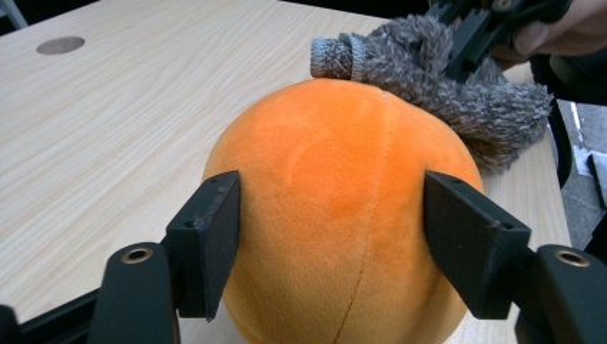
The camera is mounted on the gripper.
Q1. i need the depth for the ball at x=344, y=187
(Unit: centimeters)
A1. 8.7

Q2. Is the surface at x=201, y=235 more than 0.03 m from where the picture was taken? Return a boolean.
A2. True

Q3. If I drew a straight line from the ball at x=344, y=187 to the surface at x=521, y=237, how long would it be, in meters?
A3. 0.042

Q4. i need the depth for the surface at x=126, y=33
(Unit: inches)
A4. 15.4

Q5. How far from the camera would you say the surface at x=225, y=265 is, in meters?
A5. 0.080

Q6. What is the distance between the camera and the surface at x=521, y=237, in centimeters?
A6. 6.5

